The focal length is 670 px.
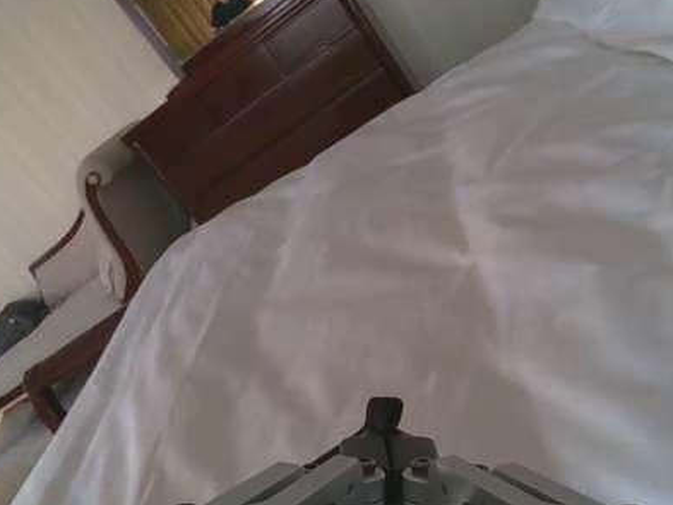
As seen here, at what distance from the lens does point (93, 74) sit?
3.346m

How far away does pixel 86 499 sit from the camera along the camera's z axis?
740mm

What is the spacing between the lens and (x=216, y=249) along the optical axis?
1249 mm

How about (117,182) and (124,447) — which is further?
(117,182)

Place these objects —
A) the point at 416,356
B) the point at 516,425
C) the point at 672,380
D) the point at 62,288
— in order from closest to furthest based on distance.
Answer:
1. the point at 672,380
2. the point at 516,425
3. the point at 416,356
4. the point at 62,288

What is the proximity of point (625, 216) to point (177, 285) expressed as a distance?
0.892 meters

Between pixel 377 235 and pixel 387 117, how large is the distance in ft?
1.779

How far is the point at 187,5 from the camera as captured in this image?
3.160 m

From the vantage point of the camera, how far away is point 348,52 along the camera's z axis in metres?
2.754

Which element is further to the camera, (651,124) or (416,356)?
(651,124)

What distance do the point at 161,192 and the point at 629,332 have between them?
122.40 inches

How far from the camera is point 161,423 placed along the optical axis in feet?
2.440

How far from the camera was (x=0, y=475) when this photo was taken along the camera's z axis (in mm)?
3221

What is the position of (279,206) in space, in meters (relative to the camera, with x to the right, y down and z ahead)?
(-0.103, -0.083, 1.240)

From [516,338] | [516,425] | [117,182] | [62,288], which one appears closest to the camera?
[516,425]

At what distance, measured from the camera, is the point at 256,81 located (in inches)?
111.86

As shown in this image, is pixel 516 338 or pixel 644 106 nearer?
pixel 516 338

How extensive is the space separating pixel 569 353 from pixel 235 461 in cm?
31.6

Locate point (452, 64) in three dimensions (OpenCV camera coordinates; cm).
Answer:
(54.5, -87.6, 317.4)

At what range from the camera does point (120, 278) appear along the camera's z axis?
117.26 inches

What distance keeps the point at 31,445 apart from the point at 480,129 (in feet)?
10.284

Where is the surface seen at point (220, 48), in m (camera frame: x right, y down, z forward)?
(-0.500, -0.874, 2.953)

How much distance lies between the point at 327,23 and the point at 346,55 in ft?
0.473
